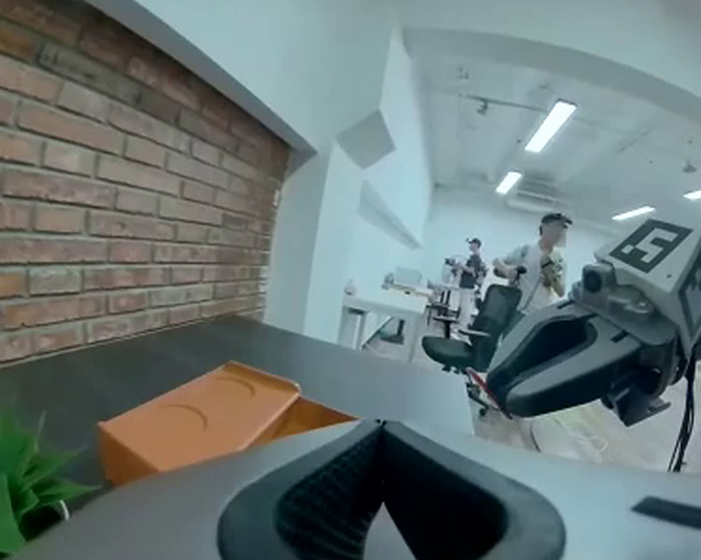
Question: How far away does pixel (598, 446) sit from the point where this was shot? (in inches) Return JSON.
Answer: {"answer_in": 58.4}

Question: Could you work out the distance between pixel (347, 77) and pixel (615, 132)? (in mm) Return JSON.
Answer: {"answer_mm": 3868}

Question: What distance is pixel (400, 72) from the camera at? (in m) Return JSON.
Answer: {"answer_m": 1.181}

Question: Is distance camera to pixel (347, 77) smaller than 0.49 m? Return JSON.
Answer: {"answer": false}

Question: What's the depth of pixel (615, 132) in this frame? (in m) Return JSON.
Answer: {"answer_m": 2.507}

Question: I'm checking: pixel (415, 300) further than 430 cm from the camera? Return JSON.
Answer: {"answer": false}

